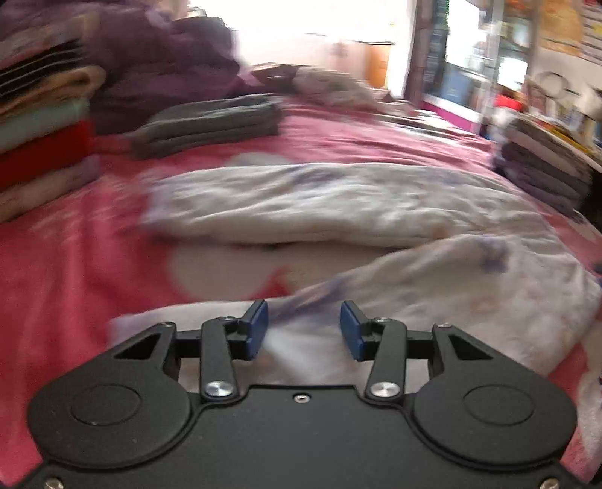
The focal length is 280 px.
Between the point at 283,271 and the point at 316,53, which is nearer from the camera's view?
the point at 283,271

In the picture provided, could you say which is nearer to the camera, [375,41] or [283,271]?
[283,271]

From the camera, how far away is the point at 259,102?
42.5 centimetres

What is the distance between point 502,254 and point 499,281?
35 millimetres

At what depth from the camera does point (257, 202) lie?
0.224 meters

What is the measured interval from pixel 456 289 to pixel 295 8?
141.46 inches

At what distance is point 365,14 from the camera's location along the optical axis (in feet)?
8.199

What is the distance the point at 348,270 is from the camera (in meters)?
0.183

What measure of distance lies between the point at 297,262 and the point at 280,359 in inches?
3.32

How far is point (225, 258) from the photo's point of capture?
0.198m

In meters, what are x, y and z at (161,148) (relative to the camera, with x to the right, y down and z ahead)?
(-0.197, -0.130, 0.340)

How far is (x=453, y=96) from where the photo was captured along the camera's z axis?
1.628 metres

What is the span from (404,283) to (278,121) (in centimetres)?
33.8

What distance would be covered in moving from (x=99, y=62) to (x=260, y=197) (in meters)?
0.511

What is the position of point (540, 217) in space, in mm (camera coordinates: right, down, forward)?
(309, -32, 266)

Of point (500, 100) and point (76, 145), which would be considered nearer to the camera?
point (76, 145)

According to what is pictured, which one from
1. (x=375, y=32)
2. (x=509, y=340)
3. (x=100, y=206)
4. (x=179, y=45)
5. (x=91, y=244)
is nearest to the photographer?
(x=509, y=340)

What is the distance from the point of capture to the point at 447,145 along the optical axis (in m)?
0.546

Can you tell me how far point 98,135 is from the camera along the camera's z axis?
1.373ft

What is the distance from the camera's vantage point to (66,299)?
139mm

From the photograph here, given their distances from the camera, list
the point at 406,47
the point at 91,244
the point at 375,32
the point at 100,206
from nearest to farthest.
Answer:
the point at 91,244 < the point at 100,206 < the point at 406,47 < the point at 375,32

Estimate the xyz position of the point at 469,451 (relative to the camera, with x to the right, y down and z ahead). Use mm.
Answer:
(32, 40, 35)

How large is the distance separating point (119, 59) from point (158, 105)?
157 millimetres
